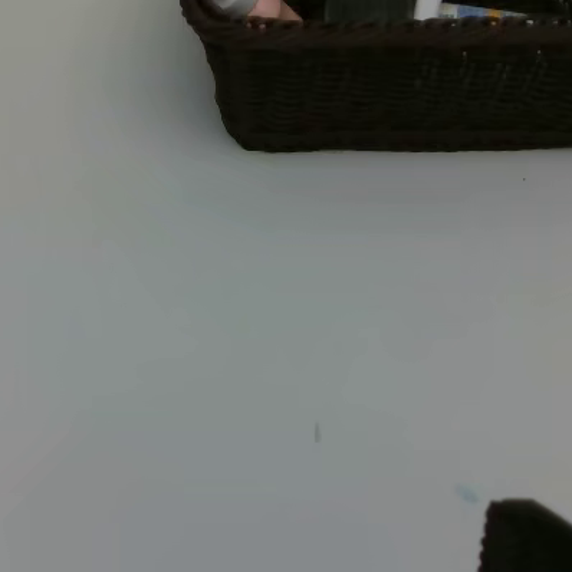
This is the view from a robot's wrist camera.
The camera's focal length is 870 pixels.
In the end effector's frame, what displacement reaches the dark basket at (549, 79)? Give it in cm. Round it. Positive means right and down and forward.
[18, -1, 36]
